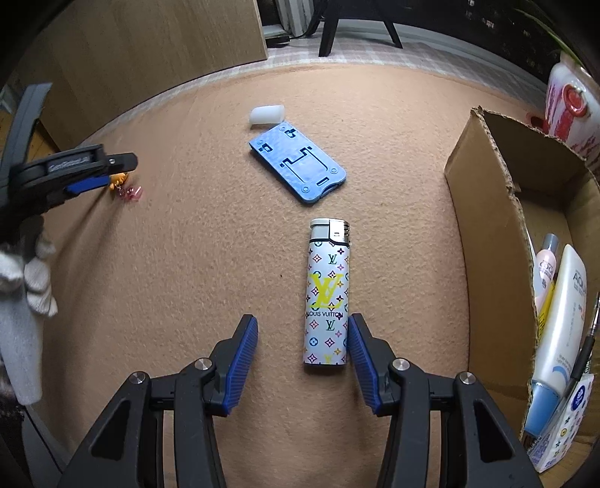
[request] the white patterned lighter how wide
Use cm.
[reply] 2.4 centimeters
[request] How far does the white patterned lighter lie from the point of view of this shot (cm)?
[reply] 12.2 centimeters
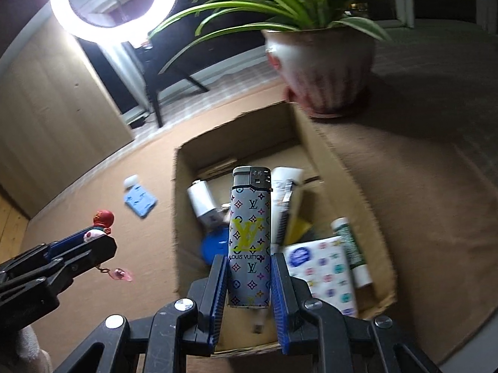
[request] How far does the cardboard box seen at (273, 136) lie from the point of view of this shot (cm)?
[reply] 31.2 centimeters
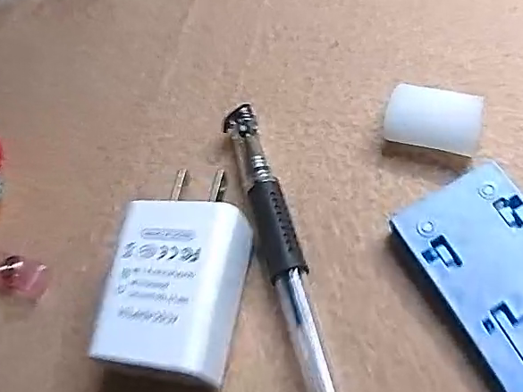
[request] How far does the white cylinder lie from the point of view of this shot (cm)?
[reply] 16.0 centimeters
